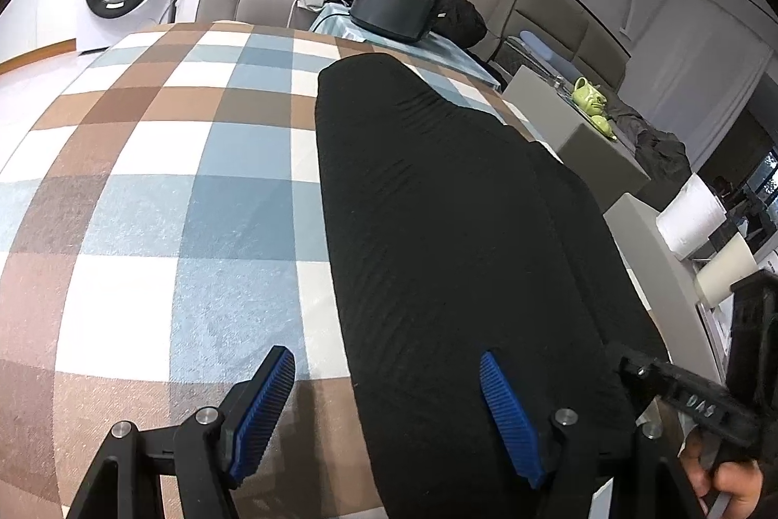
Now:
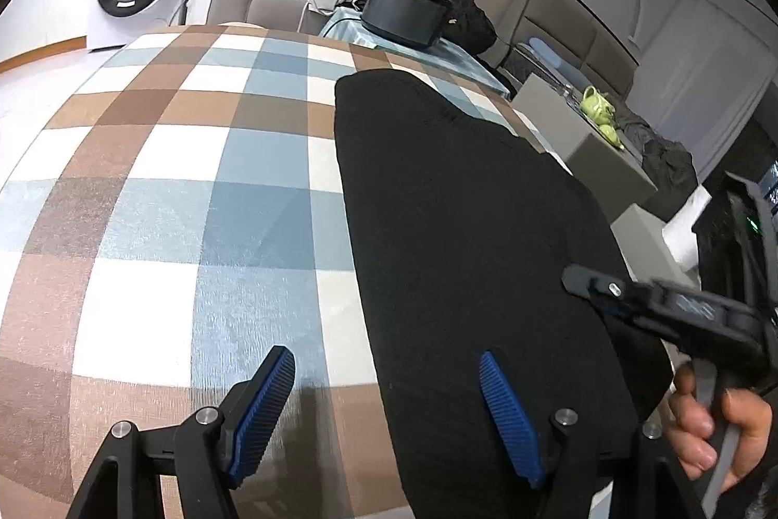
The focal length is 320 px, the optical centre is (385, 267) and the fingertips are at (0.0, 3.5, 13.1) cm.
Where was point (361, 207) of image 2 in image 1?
[343, 196]
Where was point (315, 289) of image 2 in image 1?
[295, 280]
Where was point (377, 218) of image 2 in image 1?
[359, 207]
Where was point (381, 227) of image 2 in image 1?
[363, 217]
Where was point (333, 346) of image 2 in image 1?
[313, 338]
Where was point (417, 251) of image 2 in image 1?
[400, 240]
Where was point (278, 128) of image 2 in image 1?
[261, 121]
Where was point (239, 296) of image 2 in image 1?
[218, 288]
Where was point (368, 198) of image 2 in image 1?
[351, 187]
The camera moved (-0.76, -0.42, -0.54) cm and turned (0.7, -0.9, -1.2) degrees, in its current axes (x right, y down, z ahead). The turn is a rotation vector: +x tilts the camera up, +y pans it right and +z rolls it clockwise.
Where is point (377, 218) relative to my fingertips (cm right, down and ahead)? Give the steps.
In image 1: (359, 207)
Lens distortion: small
Without the rotation = (359, 207) rotated by (-0.7, 0.9, 1.2) degrees = (365, 211)
Shift in x = 365 - 377 = -12 px
Pixels from centre = 365 - 385 = -20 px
Depth = (focal length * move right - pixels from centre * move ahead) / shift = (320 * (-0.76) - (-20) * (-0.54)) / (-12) = (-243.2 - 10.8) / (-12) = -254 / (-12) = 21.2 cm
Right of the camera = (x - centre x) * depth / focal length = (377 - 385) * 21.2 / 320 = -0.5 cm
Down from the camera = (y - centre y) * depth / focal length = (218 - 267) * 21.2 / 320 = -3.2 cm
From the fingertips = (right, down, depth) - fingertips = (-0.5, -3.2, 21.2) - (0.0, 3.5, 13.1) = (-0.5, -6.7, 8.1) cm
Between the fingers? no
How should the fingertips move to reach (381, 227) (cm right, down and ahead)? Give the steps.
In image 1: (363, 217)
Lens distortion: small
Without the rotation = (363, 217) rotated by (-0.7, 0.9, 1.2) degrees = (369, 221)
Shift in x = 369 - 381 = -12 px
Pixels from centre = 369 - 385 = -16 px
Depth = (focal length * move right - pixels from centre * move ahead) / shift = (320 * (-0.76) - (-16) * (-0.54)) / (-12) = (-243.2 - 8.64) / (-12) = -251.84 / (-12) = 21.0 cm
Right of the camera = (x - centre x) * depth / focal length = (381 - 385) * 21.0 / 320 = -0.3 cm
Down from the camera = (y - centre y) * depth / focal length = (227 - 267) * 21.0 / 320 = -2.6 cm
From the fingertips = (right, down, depth) - fingertips = (-0.3, -2.6, 21.0) - (0.0, 3.5, 13.1) = (-0.3, -6.1, 7.9) cm
Between the fingers? no
